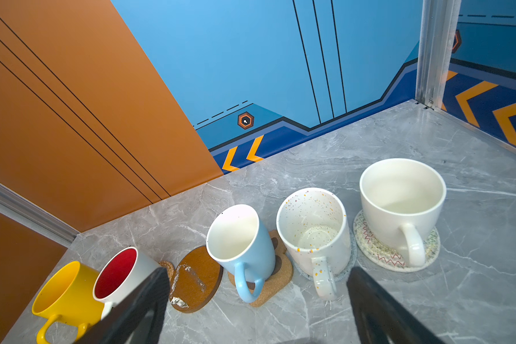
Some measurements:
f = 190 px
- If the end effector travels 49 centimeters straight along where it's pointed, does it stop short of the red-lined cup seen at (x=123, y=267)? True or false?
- false
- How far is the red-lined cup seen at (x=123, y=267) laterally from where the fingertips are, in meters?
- 0.265 meters to the left.
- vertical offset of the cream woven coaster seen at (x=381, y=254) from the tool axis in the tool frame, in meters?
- The up/down offset of the cream woven coaster seen at (x=381, y=254) from the tool axis, in the end effector's frame, is 0.142 meters down.
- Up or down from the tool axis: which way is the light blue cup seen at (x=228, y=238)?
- For pointing at the light blue cup seen at (x=228, y=238), the required vertical shift in the gripper's own frame is down.
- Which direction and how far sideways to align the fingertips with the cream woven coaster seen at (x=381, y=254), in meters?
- 0.174 meters to the right or so.
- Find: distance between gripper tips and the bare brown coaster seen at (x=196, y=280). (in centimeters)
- About 32.3 centimeters.
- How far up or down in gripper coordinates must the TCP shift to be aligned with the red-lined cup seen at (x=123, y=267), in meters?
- The up/down move of the end effector in its own frame that lines it up with the red-lined cup seen at (x=123, y=267) is 0.246 meters down.
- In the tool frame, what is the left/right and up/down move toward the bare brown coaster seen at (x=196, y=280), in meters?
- To center the bare brown coaster seen at (x=196, y=280) on the tool axis, the gripper moves 0.117 meters to the left and 0.248 meters down.
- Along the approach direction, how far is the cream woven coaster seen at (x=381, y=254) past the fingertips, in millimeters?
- Roughly 129 millimeters.
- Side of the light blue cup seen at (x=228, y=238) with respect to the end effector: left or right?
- For the light blue cup seen at (x=228, y=238), it's left.
